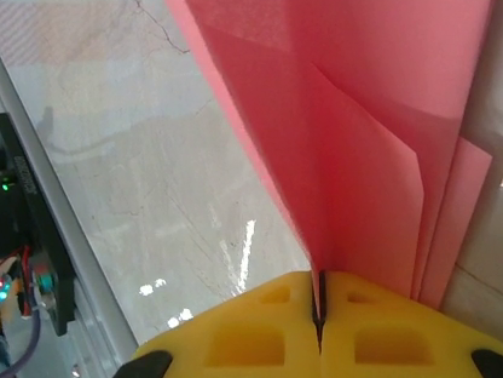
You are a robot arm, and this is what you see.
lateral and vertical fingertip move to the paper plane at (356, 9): Right 0.2 inches and up 2.2 inches
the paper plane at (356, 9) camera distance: 2.9 inches
